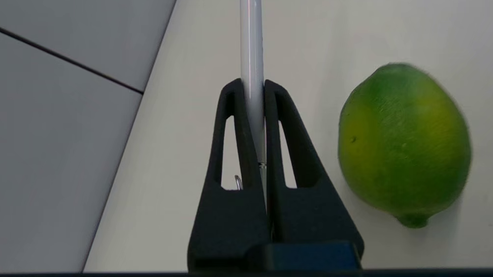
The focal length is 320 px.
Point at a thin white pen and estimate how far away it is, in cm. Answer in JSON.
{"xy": [252, 36], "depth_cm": 12.1}
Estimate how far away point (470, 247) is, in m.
0.18
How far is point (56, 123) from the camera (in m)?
0.25
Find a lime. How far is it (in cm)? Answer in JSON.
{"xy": [404, 143], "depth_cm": 15.1}
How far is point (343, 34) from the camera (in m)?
0.25
